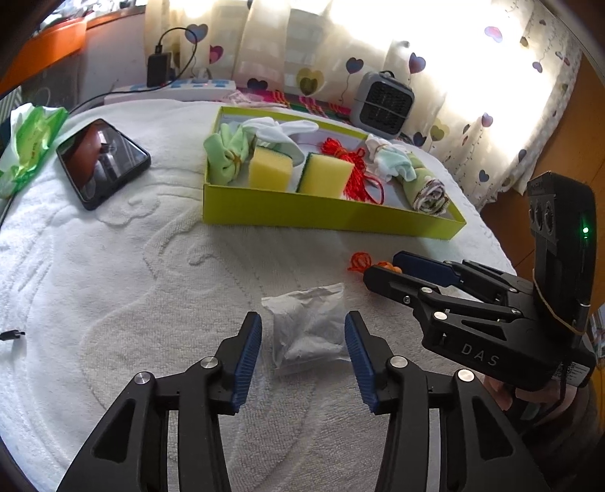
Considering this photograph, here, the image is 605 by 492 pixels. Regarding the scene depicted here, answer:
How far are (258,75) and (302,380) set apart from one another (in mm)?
535

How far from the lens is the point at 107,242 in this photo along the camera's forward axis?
123 millimetres

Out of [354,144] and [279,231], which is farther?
[354,144]

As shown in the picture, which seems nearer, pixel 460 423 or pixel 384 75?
pixel 460 423

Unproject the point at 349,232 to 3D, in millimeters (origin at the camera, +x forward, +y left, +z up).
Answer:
(198, -41, 22)

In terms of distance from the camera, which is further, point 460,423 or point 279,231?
point 279,231

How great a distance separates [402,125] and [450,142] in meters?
0.359

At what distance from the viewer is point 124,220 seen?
13.7 centimetres

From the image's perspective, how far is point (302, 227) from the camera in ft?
0.589

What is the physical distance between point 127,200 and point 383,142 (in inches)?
10.73

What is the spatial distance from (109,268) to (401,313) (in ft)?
0.698

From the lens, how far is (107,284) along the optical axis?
109mm

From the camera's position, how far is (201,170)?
7.45 inches

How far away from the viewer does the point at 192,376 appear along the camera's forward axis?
6.7 centimetres

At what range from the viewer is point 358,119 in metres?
0.389

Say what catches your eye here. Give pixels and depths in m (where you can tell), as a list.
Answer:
- clear plastic pouch (306, 329)
- power strip (170, 89): 0.273 m
- green wipes pack (30, 144)
- grey fan heater (382, 104): 0.361 m
- phone (102, 163)

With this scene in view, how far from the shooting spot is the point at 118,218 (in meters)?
0.135

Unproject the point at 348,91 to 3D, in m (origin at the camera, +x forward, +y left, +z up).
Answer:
(0.450, -0.111, 0.398)
